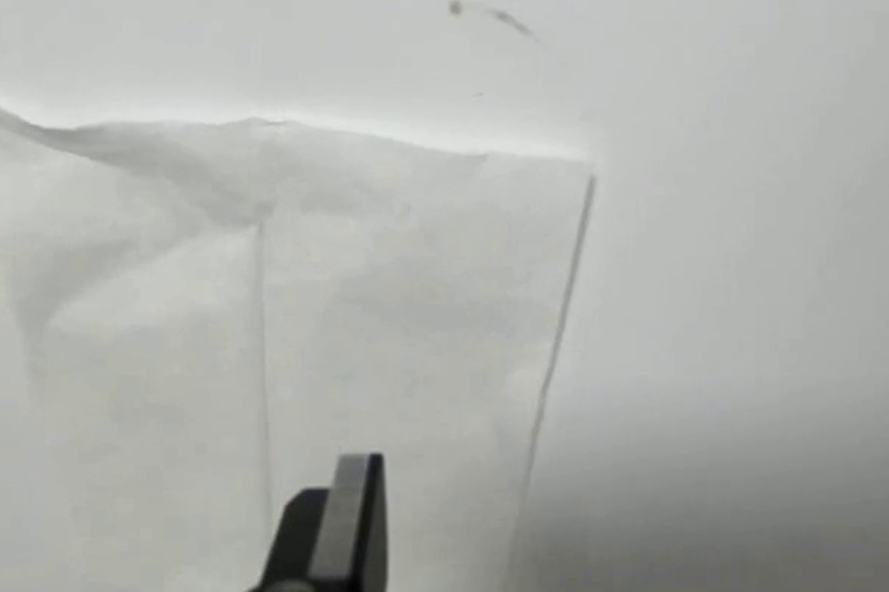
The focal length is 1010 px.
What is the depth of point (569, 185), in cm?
25.9
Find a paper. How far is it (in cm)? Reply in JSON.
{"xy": [284, 284], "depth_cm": 28.0}
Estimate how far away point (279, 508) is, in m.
0.335
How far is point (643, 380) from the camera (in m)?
0.299
